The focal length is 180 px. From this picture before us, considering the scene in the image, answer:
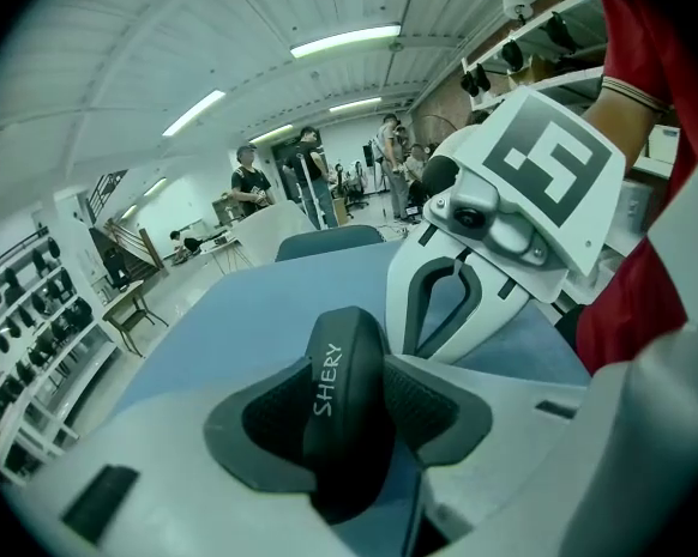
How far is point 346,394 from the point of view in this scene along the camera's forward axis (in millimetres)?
88

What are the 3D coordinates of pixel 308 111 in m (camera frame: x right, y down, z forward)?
(-0.957, -3.942, 3.276)

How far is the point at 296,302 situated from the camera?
0.276 meters

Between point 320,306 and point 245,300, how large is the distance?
16.8 centimetres

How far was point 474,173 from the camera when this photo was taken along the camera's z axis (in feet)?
0.250

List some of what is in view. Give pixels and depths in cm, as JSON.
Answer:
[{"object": "case", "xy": [330, 377], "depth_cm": 9.7}]

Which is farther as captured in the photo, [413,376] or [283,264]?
[283,264]

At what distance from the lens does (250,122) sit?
308.4 centimetres

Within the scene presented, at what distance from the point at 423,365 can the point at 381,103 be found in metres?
5.667

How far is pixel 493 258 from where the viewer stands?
0.307ft

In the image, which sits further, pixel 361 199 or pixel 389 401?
pixel 361 199

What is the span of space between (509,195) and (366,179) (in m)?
4.871

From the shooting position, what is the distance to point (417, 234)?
119mm

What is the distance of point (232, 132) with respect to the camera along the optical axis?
3150mm

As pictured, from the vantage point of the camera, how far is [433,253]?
11.3 centimetres

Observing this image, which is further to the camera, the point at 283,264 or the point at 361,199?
the point at 361,199

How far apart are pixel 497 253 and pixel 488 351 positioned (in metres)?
0.105

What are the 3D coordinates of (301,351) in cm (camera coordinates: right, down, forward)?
(-5.3, 8.2, 19.3)
